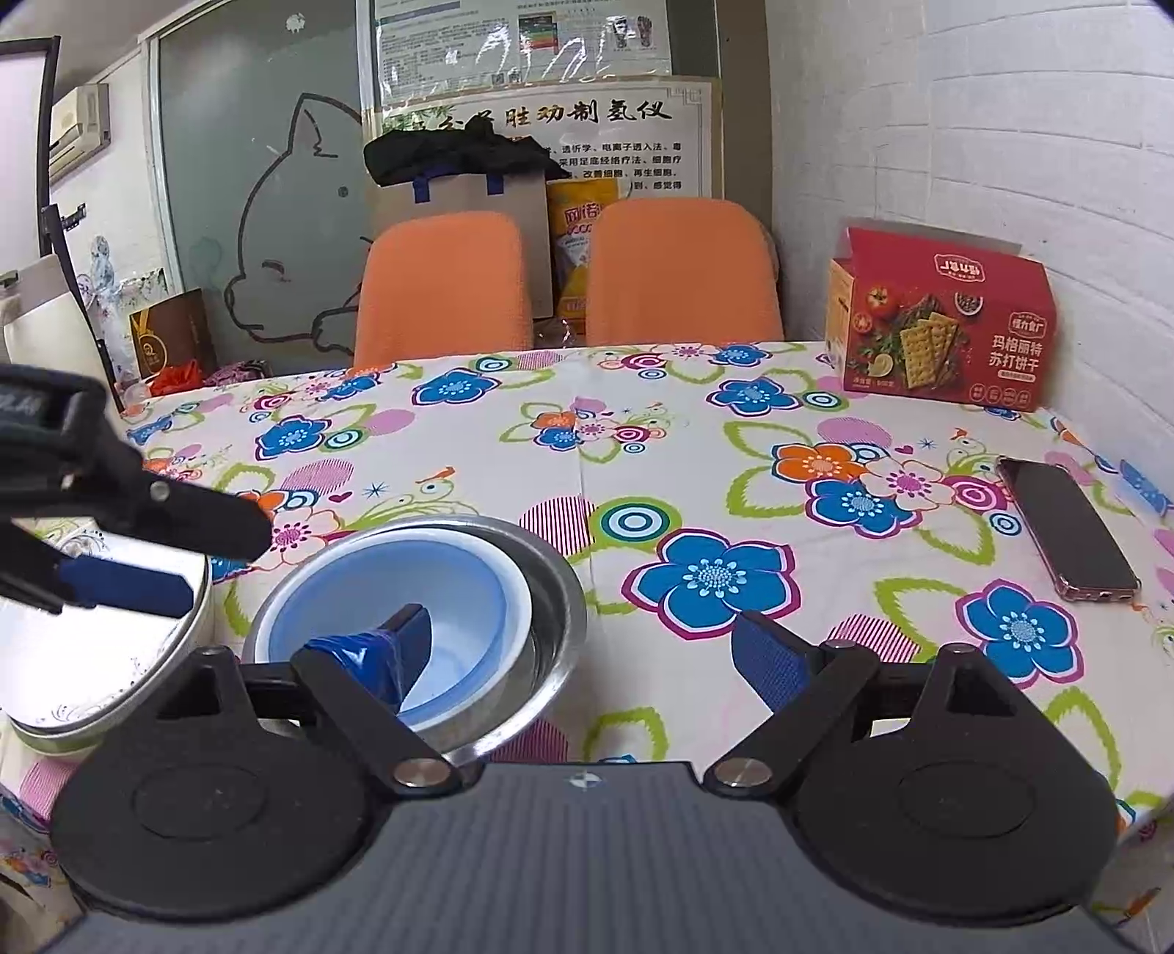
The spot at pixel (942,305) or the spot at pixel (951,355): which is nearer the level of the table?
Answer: the spot at pixel (951,355)
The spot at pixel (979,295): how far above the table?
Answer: 11.2 cm
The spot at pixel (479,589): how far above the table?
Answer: 3.6 cm
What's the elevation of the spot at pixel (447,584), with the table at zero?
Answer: 3.2 cm
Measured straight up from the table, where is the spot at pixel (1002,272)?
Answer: 13.6 cm
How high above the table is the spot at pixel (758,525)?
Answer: 0.0 cm
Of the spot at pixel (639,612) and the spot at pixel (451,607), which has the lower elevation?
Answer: the spot at pixel (639,612)
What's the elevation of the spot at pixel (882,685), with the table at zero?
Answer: 11.7 cm
